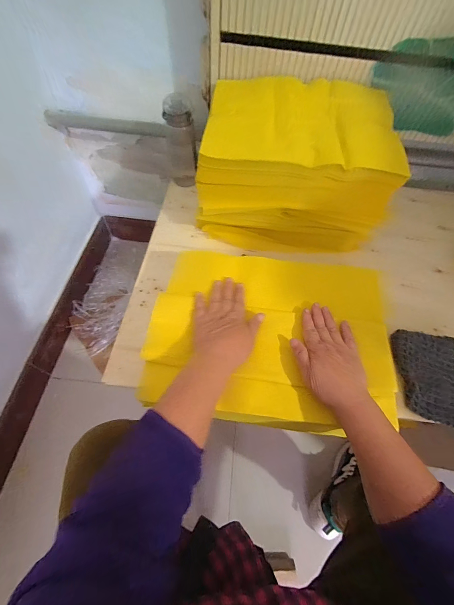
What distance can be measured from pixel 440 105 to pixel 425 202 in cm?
22.0

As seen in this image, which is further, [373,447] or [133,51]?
[133,51]

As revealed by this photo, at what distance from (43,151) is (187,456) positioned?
0.895 m

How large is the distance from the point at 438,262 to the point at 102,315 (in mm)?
1002

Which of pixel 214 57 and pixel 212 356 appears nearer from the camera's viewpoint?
pixel 212 356

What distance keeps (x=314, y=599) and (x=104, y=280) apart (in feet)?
3.382

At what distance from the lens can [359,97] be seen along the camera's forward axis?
0.535m

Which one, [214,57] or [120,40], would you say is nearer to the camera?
[214,57]

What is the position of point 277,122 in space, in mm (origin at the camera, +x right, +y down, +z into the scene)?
(94, -332, 491)

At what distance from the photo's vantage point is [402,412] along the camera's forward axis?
0.449 m

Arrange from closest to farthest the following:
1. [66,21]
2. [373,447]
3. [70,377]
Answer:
[373,447] → [66,21] → [70,377]

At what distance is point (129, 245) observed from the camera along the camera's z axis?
1.127m

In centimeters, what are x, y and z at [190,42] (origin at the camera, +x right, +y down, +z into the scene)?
(-8.4, -59.9, 61.8)

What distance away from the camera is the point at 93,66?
0.685 metres

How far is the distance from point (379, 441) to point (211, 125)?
55.5 centimetres

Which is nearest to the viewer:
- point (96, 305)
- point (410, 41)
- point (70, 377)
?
point (410, 41)

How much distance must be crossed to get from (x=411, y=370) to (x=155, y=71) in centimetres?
88.8

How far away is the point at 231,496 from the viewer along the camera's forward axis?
723 millimetres

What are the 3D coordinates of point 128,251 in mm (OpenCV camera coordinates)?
(-408, -210, 1108)

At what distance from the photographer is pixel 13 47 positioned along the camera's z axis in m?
0.635

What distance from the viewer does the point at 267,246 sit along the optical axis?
0.604 m

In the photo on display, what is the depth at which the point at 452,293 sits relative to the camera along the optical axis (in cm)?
58.1

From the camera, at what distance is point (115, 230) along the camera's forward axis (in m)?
1.130
